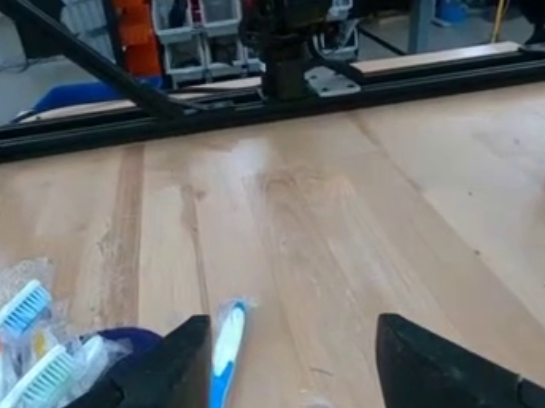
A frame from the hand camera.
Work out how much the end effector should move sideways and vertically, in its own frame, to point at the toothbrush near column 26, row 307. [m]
Left 0.124 metres, down 0.068 metres.

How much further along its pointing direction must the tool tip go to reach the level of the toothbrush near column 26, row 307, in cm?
14.3 centimetres.

